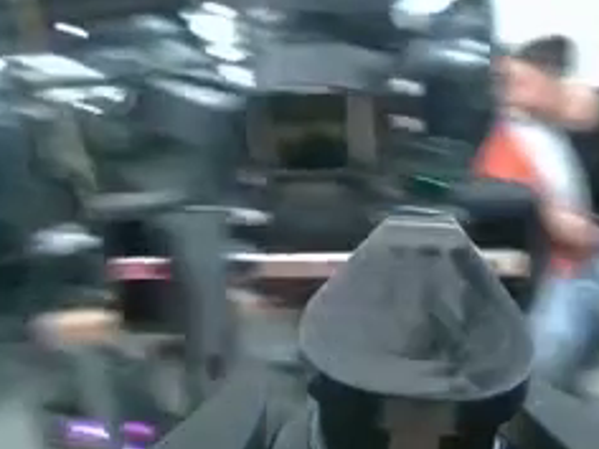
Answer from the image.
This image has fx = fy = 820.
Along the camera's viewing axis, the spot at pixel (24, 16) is 416cm out.
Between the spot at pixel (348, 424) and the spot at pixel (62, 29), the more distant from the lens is the spot at pixel (62, 29).
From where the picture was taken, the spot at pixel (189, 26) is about 420cm away.
